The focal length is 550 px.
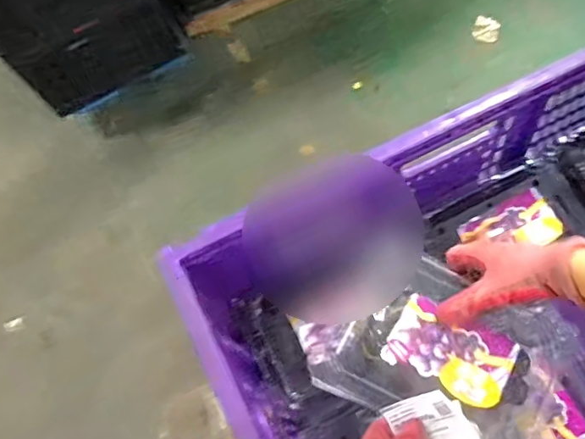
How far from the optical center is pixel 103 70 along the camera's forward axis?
5.487 ft

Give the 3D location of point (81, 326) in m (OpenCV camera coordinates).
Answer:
(-0.636, 0.354, 1.908)

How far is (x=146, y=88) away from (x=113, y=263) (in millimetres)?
553

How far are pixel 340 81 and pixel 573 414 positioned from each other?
5.518 feet

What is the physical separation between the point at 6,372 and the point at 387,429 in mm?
1686

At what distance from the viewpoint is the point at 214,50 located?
178.9 cm

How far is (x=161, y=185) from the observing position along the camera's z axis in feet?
6.070

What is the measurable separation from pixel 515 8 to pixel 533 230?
171.7 cm

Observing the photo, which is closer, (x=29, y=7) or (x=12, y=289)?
(x=29, y=7)

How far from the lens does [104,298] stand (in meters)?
1.910

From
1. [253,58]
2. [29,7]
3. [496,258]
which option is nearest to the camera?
[496,258]

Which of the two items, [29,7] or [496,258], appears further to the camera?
[29,7]

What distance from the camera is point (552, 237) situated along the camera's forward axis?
21.75 inches

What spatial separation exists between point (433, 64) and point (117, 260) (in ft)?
4.323

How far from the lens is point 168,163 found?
183.2 centimetres

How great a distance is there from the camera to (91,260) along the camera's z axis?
6.203 feet

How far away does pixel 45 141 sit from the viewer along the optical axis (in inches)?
71.53

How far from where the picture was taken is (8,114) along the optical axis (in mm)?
1877

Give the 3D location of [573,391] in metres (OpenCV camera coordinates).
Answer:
(0.307, 0.187, 0.530)

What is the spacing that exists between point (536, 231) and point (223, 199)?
56.30 inches

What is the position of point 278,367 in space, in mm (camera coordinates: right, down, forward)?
(-11, 159, 585)

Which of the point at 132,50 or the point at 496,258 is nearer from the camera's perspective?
the point at 496,258

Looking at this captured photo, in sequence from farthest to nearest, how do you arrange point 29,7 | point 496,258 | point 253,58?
point 253,58 → point 29,7 → point 496,258
